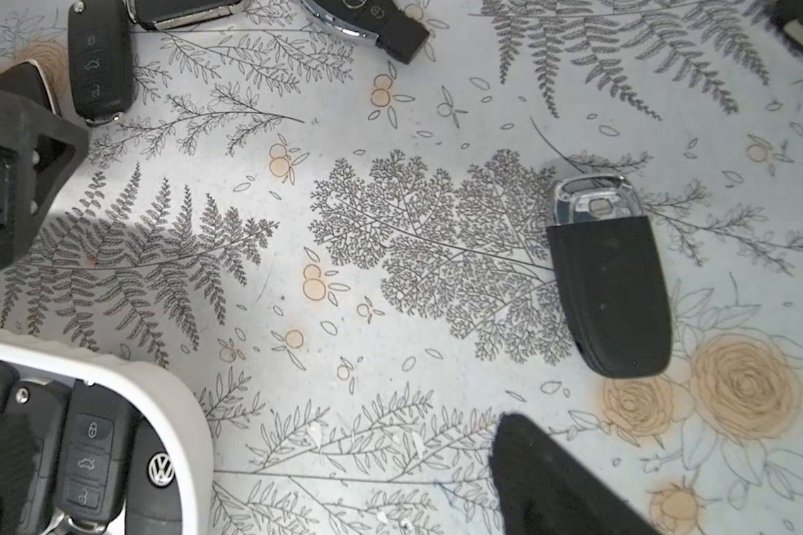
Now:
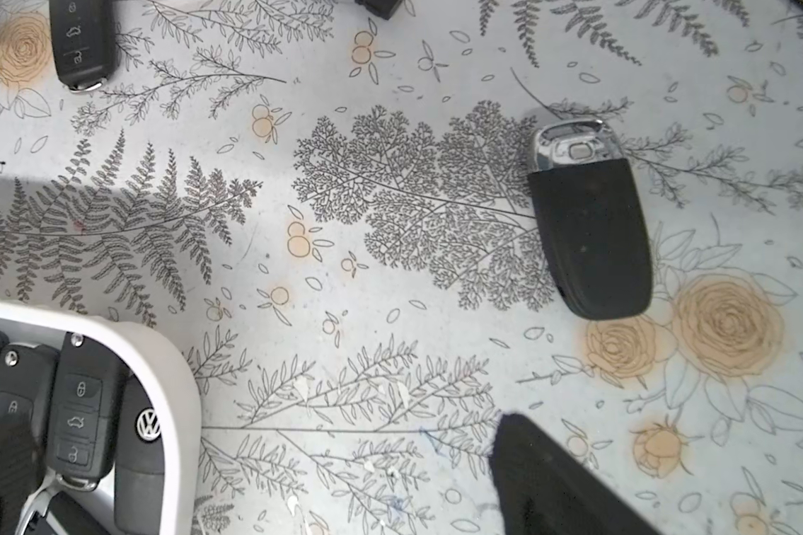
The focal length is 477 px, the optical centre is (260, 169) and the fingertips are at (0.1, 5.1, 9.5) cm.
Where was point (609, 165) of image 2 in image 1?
[629, 222]
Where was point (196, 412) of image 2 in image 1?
[208, 456]
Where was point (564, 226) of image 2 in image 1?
[582, 281]
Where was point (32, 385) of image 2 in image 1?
[43, 424]
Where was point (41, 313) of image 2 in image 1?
[52, 357]
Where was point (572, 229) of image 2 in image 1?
[591, 285]
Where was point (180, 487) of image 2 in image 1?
out of view
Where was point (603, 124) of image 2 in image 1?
[624, 179]
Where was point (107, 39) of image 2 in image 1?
[126, 73]
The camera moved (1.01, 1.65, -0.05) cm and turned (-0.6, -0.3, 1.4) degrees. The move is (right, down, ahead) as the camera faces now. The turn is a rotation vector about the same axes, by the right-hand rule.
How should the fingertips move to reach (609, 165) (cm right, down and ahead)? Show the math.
Same point in image 1: (629, 222)
Lens distortion: small, but non-square pixels can throw off triangulation
Depth by eye ≈ 20.2 cm
Right of the camera = (x − centre x) × depth / focal length = (609 − 260) × 20.2 / 477 = 14.8 cm
Down from the camera = (y − centre y) × depth / focal length = (165 − 169) × 20.2 / 477 = -0.2 cm
Offset = (right, down, depth) − fingertips = (14.8, -0.2, 20.2) − (0.1, 5.1, 9.5) = (14.7, -5.3, 10.7) cm
Would closing now pinch that exact spot? no
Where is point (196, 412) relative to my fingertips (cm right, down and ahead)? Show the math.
Same point in image 1: (208, 456)
Lens distortion: small
Corrected for the turn = (208, 456) rotated by (0.6, 0.3, -1.4) degrees = (218, 450)
Parallax in y = 450 − 412 = 38 px
Pixels from centre = 450 − 169 = 281 px
Depth = (focal length × move down − pixels from centre × move ahead) / parallax = (477 × 1.65 − 281 × (-0.05)) / 38 = (787.05 − (-14.05)) / 38 = 801.1 / 38 = 21.1 cm
Right of the camera ≈ -2.9 cm
Down from the camera ≈ 10.1 cm
Offset = (right, down, depth) − fingertips = (-2.9, 10.1, 21.1) − (0.1, 5.1, 9.5) = (-3.0, 5.0, 11.6) cm
Would closing now pinch that exact spot? no
